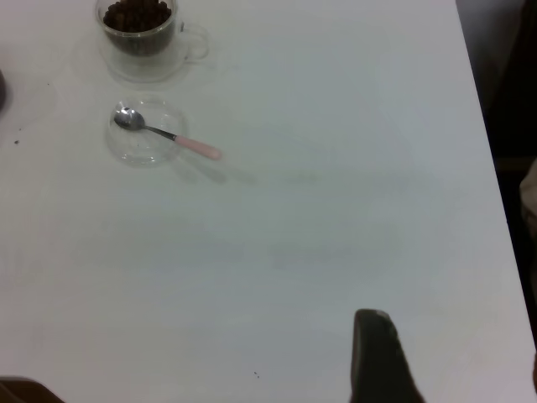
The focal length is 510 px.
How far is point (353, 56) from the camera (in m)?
0.622
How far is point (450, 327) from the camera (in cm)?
47.4
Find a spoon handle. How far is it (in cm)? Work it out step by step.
Pixel: (205, 150)
Endpoints: (150, 126), (220, 156)
Apparent size = sqrt((220 - 150)**2 + (156 - 126)**2) = 76 px
Physical size ~ 8.6 cm
Distance = focal length * physical size / apparent size = 510 * 8.6 / 76 = 57.7 cm
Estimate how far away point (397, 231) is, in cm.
51.7
